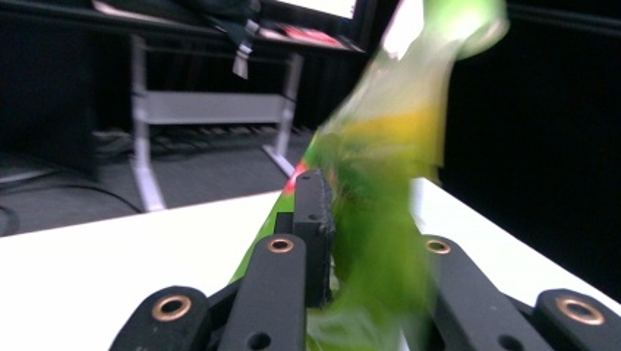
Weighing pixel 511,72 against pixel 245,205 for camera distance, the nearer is pixel 245,205.
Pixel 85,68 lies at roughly 100 cm from the camera.
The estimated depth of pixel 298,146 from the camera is 217 cm.
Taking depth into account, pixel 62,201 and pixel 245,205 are 125 cm apart.
